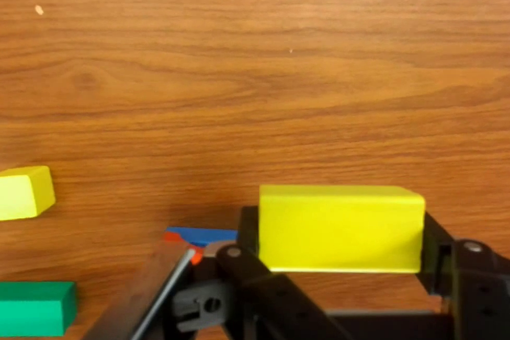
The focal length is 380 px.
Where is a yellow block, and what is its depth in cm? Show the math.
Position in the image: (342, 228)
Edges: (259, 228), (424, 230)
Size in pixels = sqrt((424 - 259)^2 + (230 - 228)^2) = 165 px
Physical size: about 6.1 cm
Distance = focal length * physical size / size in pixels = 380 * 6.1 / 165 = 14.0 cm
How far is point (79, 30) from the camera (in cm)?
25.3
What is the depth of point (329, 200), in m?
0.144
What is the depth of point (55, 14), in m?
0.249
